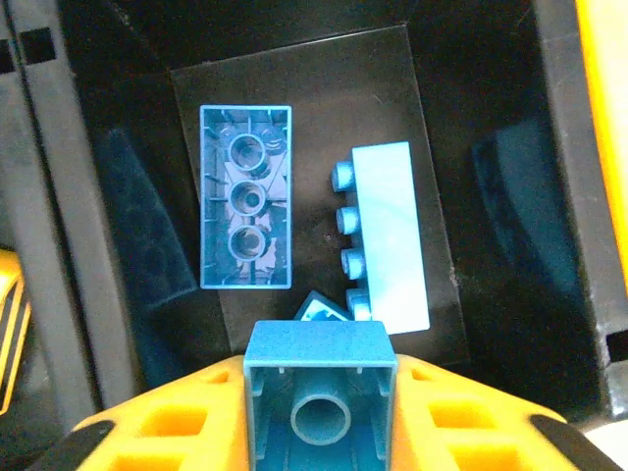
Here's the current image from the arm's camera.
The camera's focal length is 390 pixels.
Seen from the camera, the spot at (72, 394) lies at a depth of 8.3 centimeters.
In terms of distance to the camera, between the spot at (529, 241) and the blue lego at (320, 358) the larger belongs to the spot at (529, 241).
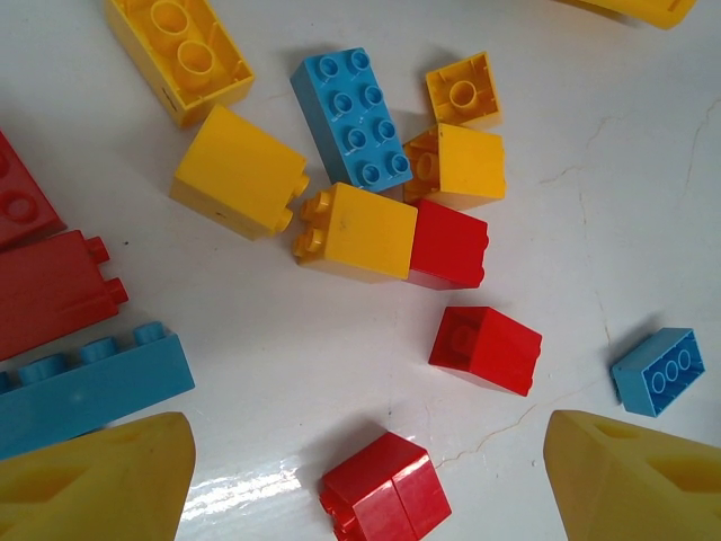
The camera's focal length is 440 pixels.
Seen from the camera, the red brick at (383, 494) lies at a depth of 17.3 centimeters.
In terms of distance to the camera, between the spot at (259, 337) and the spot at (44, 306) the larger belongs to the spot at (259, 337).
